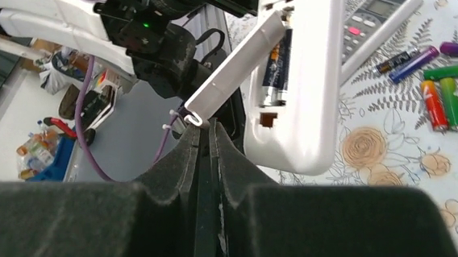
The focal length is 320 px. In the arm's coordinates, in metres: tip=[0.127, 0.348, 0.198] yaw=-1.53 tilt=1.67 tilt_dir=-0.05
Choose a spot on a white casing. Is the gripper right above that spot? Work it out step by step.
White casing: at (411, 5)
Going straight down, the gripper lands at: (373, 243)
Gap right in the picture ≈ 0.123 m
Gap up in the picture ≈ 0.186 m
Picture right, in the arm's axes = (cos(yaw), sin(yaw)) = (cos(-1.53), sin(-1.53)) = (0.041, -0.999)
Picture up, in the arm's axes = (-sin(yaw), cos(yaw)) = (0.999, 0.041)
Move = gap right × picture right + gap up × picture up = 0.123 × (0.041, -0.999) + 0.186 × (0.999, 0.041) = (0.191, -0.115) m
New position = tip + move = (0.127, 0.348) + (0.191, -0.115) = (0.318, 0.233) m
Distance to move = √(0.191² + (-0.115)²) = 0.223 m
Lined up (within 0.02 m)? 0.223 ≥ 0.02, so no
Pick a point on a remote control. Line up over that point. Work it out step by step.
Remote control: at (391, 2)
Going straight down, the gripper lands at: (373, 243)
Gap right in the picture ≈ 0.110 m
Gap up in the picture ≈ 0.199 m
Picture right, in the arm's axes = (cos(yaw), sin(yaw)) = (cos(-1.53), sin(-1.53)) = (0.041, -0.999)
Picture up, in the arm's axes = (-sin(yaw), cos(yaw)) = (0.999, 0.041)
Move = gap right × picture right + gap up × picture up = 0.110 × (0.041, -0.999) + 0.199 × (0.999, 0.041) = (0.203, -0.102) m
New position = tip + move = (0.127, 0.348) + (0.203, -0.102) = (0.330, 0.246) m
Distance to move = √(0.203² + (-0.102)²) = 0.227 m
Lined up before the move (within 0.02 m)? 0.227 ≥ 0.02, so no
